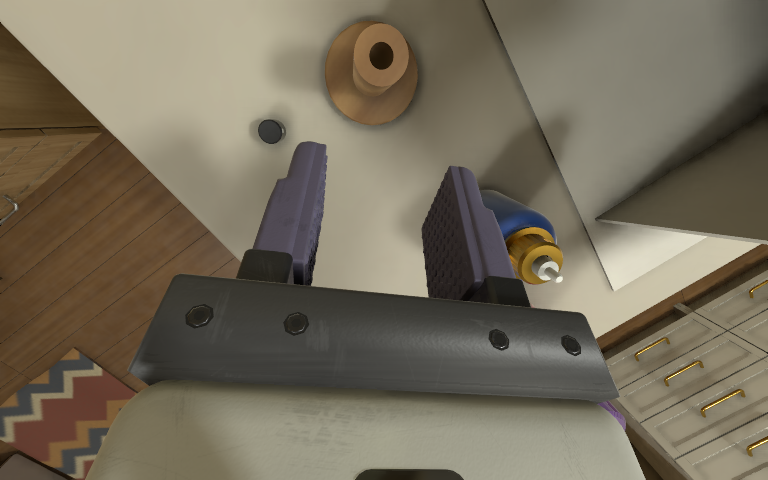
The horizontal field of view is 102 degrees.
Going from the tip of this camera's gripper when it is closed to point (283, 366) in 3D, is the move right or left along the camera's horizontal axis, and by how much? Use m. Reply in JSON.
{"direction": "left", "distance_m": 0.017}

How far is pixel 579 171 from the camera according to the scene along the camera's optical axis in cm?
25.7

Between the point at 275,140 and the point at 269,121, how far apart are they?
1.2 centimetres

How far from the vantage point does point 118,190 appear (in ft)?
3.330

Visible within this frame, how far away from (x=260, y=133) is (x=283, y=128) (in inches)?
0.65

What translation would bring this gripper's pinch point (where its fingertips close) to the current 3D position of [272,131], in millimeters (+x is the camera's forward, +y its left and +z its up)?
(83, 75, 54)

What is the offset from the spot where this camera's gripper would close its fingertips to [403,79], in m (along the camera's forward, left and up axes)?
(0.085, -0.015, 0.091)

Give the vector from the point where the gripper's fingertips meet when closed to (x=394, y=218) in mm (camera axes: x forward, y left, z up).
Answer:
(129, -10, -2)

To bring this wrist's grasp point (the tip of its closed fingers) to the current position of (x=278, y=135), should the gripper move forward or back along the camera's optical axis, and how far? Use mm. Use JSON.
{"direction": "forward", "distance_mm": 84}

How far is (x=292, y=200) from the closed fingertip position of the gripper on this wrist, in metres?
0.048

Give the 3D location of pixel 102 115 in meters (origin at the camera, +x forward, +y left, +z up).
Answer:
(0.212, 0.191, 0.085)

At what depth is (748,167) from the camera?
223 mm

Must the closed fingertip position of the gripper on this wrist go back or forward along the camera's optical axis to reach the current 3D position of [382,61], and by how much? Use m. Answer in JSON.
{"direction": "forward", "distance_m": 0.054}

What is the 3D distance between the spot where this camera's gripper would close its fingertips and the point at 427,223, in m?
0.025

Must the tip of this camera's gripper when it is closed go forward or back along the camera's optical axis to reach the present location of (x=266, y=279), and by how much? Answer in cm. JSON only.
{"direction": "back", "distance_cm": 5.8}

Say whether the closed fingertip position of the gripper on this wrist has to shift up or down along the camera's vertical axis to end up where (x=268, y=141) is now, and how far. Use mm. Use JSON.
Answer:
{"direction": "up", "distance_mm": 48}

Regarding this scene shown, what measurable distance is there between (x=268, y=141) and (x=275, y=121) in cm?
1.4

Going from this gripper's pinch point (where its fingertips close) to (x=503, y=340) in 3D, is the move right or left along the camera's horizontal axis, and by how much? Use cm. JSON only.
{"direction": "right", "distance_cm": 2.7}

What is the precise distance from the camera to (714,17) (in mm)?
225

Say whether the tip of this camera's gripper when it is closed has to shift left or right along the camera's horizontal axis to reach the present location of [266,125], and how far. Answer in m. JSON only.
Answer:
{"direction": "left", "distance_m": 0.078}
